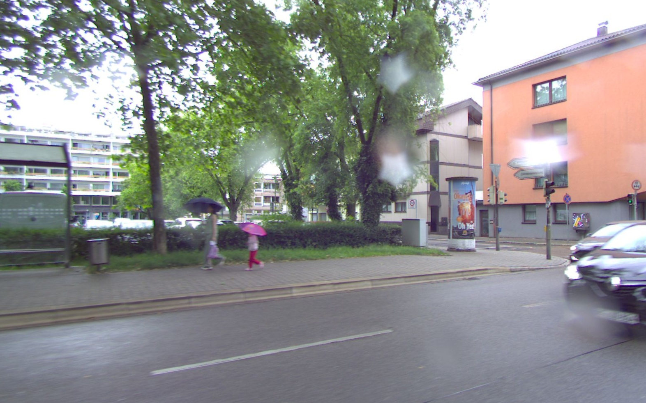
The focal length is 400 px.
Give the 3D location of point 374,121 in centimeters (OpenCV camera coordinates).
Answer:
(219, -324, 1694)

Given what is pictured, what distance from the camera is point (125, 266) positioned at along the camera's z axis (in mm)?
9946

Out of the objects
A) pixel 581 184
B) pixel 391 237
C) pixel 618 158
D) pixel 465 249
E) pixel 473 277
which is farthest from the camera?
pixel 581 184

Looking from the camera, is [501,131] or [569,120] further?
[501,131]

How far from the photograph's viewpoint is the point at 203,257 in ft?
33.7

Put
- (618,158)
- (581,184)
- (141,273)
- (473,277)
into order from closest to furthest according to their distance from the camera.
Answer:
(141,273) < (473,277) < (618,158) < (581,184)

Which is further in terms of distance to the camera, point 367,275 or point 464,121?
point 464,121

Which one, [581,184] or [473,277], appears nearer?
[473,277]

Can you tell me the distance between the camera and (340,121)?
16599 millimetres

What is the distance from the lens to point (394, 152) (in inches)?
696

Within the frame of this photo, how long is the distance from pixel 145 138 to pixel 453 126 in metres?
33.7

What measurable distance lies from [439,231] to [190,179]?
2747 centimetres

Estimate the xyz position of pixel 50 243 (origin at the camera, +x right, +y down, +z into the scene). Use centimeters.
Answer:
(-796, 118, 1207)

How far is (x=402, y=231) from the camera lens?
1782 cm

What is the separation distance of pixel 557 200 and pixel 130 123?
26441mm

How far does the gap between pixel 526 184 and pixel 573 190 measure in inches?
130

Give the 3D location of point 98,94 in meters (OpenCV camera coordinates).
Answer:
(-7.42, -3.40, 13.62)

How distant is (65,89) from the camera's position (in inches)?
356

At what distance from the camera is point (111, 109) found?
14.1 m

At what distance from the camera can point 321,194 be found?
71.8 ft

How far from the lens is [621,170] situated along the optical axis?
929 inches

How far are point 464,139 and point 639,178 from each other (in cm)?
1860

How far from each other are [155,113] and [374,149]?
868cm
